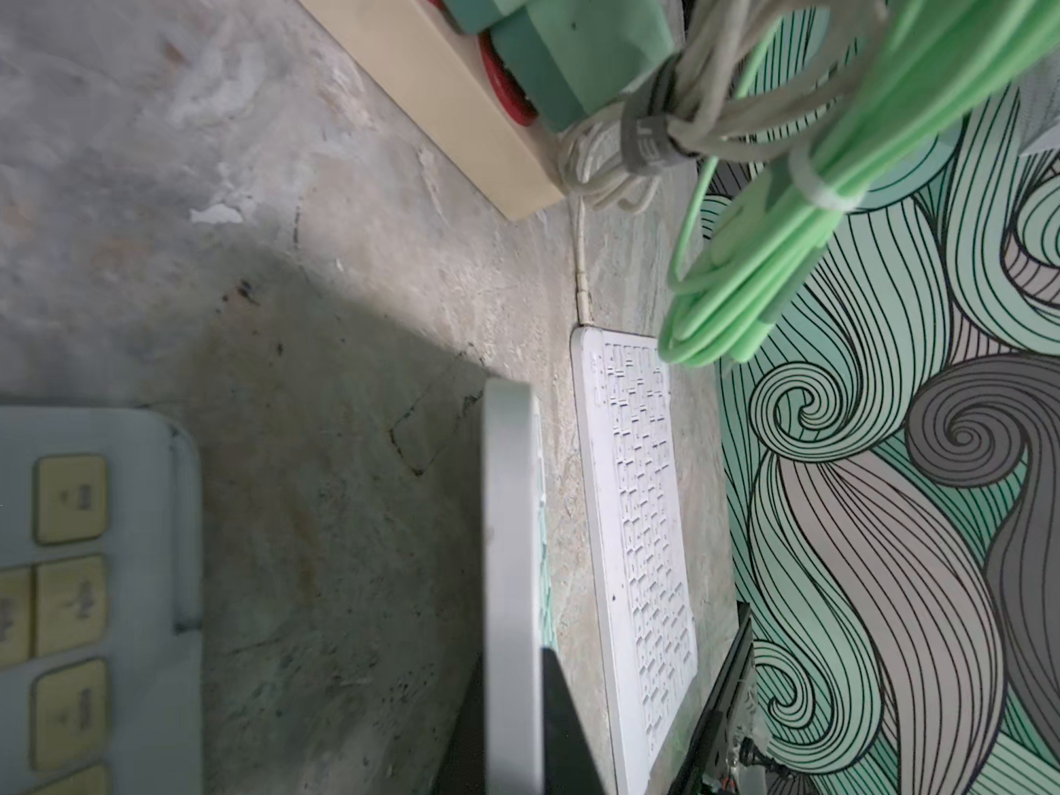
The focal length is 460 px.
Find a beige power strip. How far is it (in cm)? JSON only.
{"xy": [400, 37], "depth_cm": 13.2}
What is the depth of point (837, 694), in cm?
54.2
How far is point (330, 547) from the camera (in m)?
0.12
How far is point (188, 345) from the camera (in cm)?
10.0
